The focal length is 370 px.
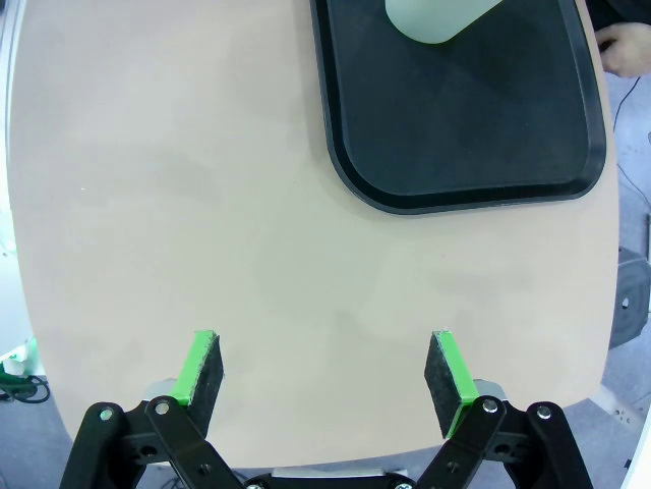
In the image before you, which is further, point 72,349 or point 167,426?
point 72,349

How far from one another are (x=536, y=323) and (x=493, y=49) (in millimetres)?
255

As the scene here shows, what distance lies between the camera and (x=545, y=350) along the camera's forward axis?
315 mm

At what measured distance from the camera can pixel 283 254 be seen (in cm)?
28.7

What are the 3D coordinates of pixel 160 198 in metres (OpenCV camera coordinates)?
(-0.135, -0.045, 0.274)

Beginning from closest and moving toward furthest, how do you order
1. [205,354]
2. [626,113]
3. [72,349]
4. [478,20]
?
[205,354] → [478,20] → [72,349] → [626,113]

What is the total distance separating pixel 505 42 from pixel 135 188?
343mm

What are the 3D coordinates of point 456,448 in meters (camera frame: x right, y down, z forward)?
(0.030, 0.045, 0.073)

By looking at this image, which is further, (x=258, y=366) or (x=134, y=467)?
(x=258, y=366)

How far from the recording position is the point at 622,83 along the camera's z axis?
1107 millimetres

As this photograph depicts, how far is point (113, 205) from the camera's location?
0.273 metres

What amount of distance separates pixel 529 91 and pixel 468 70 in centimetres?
6.3

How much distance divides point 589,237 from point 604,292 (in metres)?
0.068

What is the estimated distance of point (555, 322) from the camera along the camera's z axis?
0.310 m

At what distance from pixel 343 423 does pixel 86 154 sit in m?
0.334

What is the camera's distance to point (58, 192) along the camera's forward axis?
267mm

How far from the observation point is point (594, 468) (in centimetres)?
141.1

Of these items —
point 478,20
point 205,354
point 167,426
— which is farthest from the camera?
point 478,20

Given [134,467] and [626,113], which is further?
[626,113]

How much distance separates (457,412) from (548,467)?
3.3 centimetres

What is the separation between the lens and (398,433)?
0.321 m

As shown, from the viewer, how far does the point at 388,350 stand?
305 millimetres

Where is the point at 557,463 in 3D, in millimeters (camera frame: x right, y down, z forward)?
(54, 49, 64)
